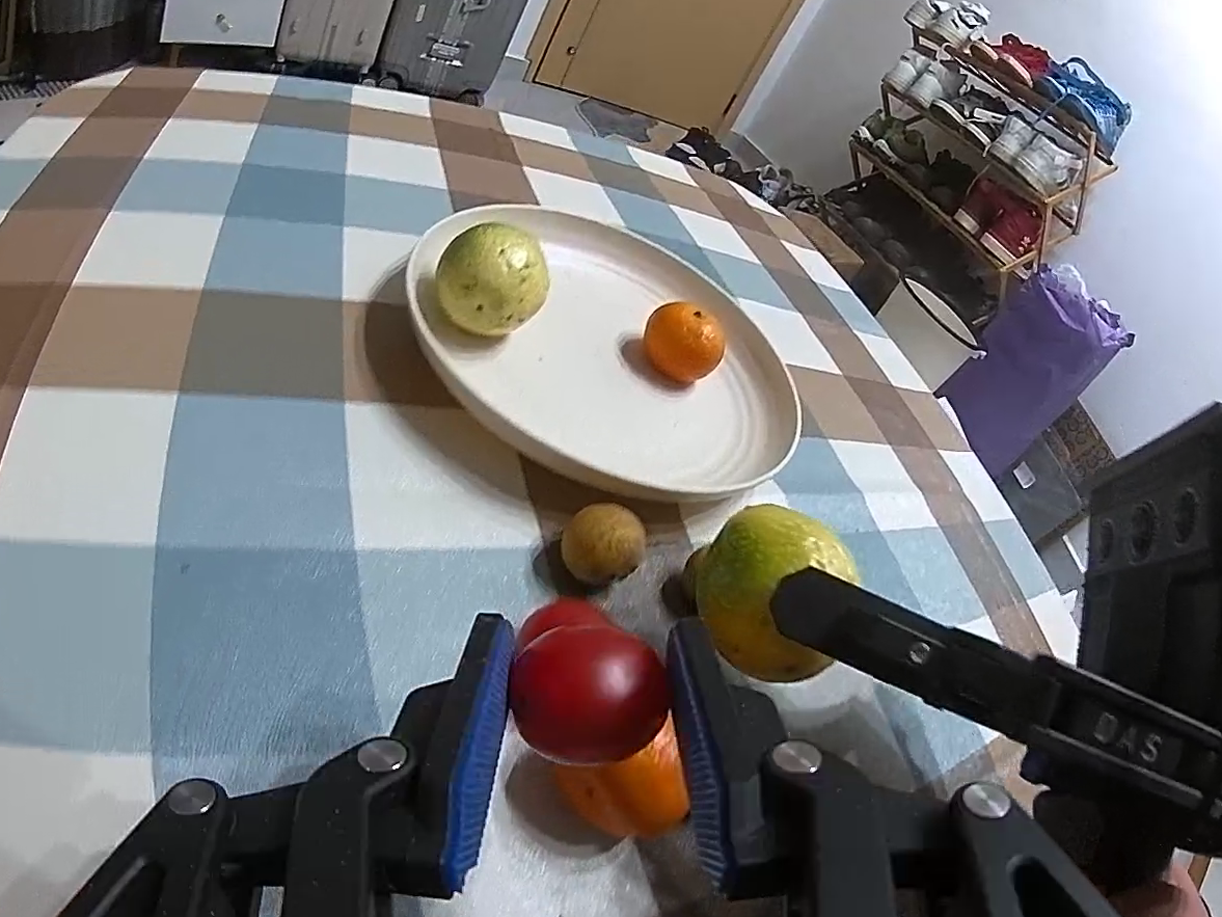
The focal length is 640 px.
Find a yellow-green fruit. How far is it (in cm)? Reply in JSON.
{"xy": [494, 277], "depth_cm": 24.7}
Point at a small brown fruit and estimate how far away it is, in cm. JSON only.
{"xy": [601, 542], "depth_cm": 20.8}
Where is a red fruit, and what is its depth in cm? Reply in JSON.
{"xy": [593, 697], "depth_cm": 11.0}
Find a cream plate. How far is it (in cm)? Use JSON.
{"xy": [607, 421], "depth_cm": 27.9}
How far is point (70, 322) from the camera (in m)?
0.19
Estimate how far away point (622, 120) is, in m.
2.15
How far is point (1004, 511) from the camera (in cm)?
41.2
